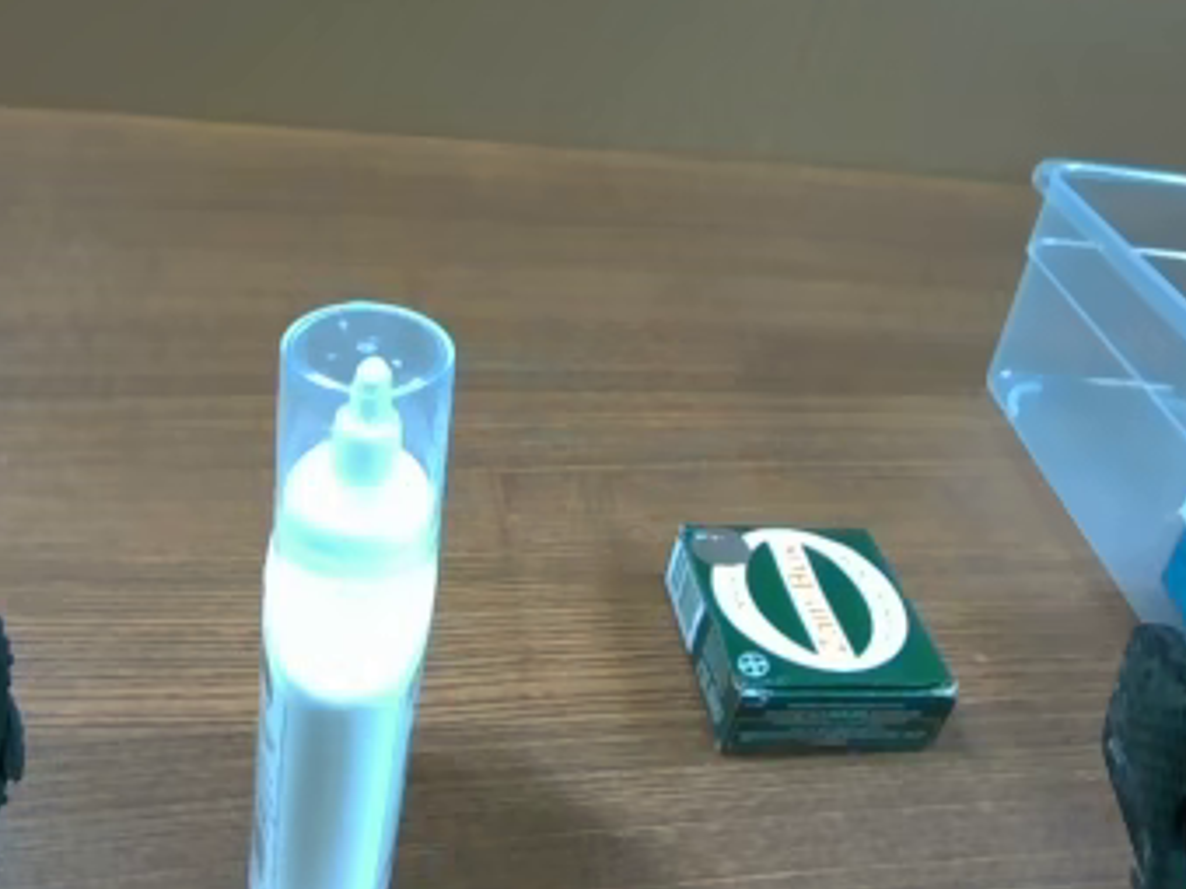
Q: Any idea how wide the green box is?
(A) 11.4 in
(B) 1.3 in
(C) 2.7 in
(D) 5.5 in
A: C
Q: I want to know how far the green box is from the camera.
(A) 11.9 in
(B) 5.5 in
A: A
